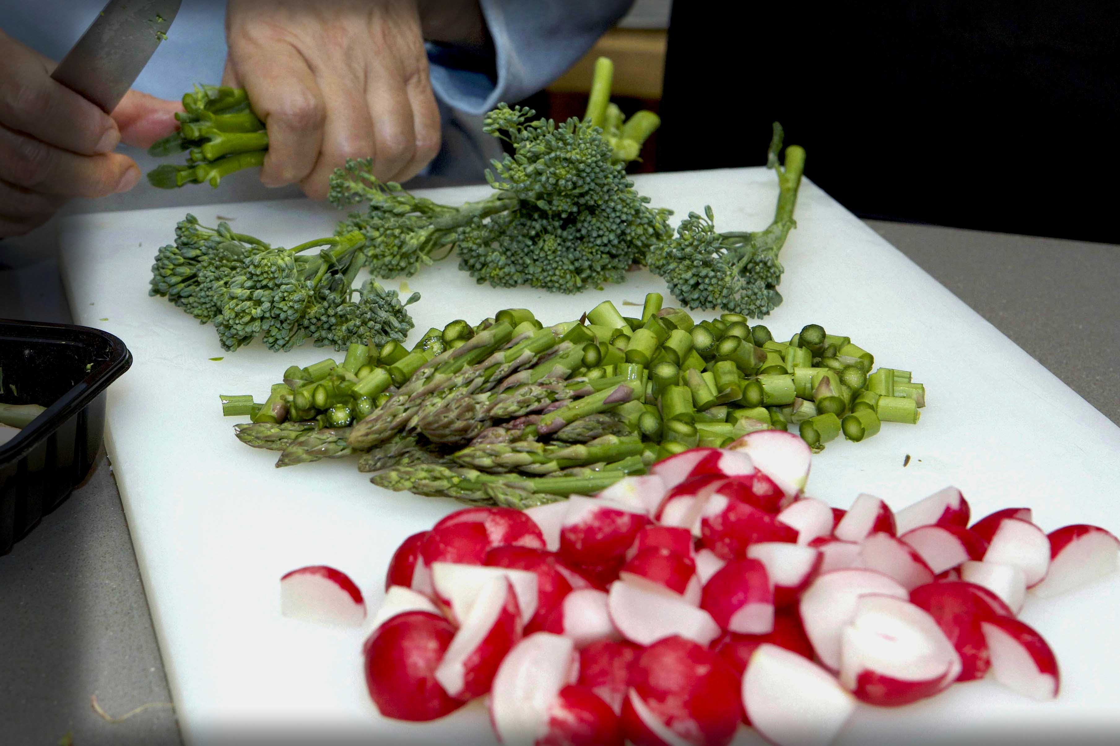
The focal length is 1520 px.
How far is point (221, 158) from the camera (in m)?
0.767
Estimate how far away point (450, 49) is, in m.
0.959
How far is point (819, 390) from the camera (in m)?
0.623
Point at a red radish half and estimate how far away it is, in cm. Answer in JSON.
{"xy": [482, 641], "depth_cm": 46.9}
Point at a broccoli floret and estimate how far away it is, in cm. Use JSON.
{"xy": [732, 252], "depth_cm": 72.8}
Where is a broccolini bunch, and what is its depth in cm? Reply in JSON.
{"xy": [277, 289], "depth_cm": 65.6}
